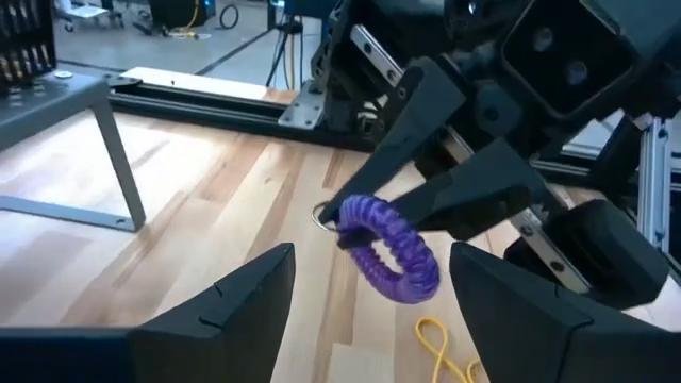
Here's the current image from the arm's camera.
(1) How far is it from the fingertips to the black basket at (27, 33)? Tell me briefly.
Solution: That's about 23.6 cm.
